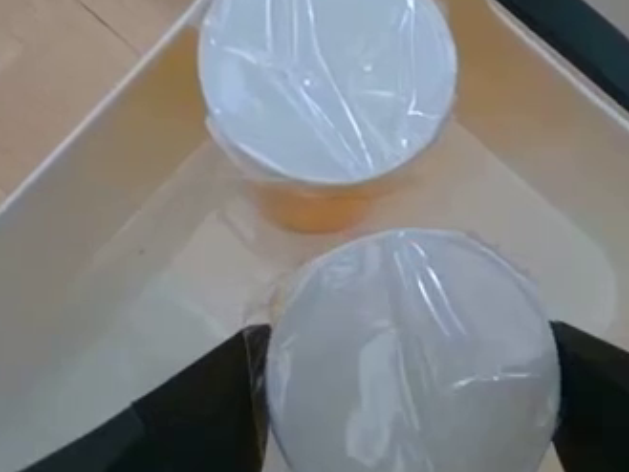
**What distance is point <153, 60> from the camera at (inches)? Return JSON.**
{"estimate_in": 4.8}

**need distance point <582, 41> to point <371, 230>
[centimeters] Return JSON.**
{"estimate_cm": 7.3}

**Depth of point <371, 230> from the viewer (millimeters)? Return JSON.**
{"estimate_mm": 168}

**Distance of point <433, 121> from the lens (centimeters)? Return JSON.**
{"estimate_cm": 10.3}

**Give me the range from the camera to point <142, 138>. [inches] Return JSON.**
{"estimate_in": 5.8}

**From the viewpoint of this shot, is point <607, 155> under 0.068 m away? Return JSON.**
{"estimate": false}

